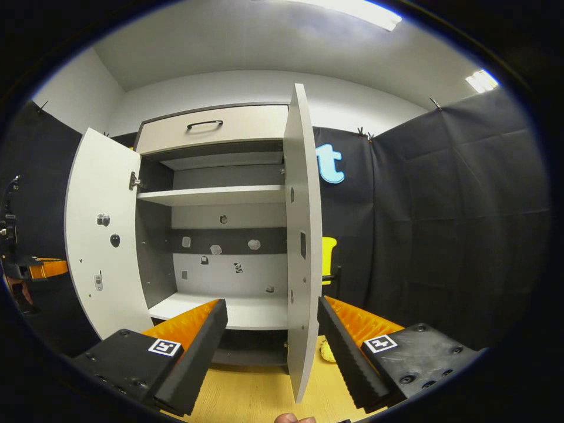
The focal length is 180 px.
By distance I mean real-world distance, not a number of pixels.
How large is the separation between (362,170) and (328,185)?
258 mm

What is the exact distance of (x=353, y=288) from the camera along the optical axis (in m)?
0.85

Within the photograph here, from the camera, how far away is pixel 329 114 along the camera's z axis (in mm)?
912

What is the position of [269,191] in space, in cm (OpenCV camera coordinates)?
(-3.1, -5.6, 44.4)

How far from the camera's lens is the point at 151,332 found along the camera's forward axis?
53mm

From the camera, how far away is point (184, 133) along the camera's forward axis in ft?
1.23

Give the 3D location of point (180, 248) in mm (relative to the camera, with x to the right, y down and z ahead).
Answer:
(-381, 154, 578)

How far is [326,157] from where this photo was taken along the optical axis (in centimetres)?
87.2

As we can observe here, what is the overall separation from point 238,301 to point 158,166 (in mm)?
611

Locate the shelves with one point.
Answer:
[212,195]

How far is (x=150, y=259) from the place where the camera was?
1.396ft

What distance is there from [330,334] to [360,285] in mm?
949

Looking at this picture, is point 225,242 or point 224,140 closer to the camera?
point 224,140

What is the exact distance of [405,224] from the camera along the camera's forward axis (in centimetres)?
72.3

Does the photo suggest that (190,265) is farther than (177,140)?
Yes

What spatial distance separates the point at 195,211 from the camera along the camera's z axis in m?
0.60

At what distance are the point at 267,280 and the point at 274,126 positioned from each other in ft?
1.96

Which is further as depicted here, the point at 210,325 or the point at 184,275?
the point at 184,275

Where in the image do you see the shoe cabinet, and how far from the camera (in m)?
[212,126], 0.387 m
